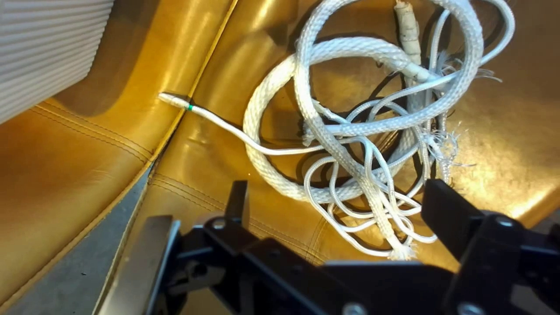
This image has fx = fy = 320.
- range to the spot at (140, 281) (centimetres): 8.7
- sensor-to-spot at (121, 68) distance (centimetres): 30.4
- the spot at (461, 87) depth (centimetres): 30.5
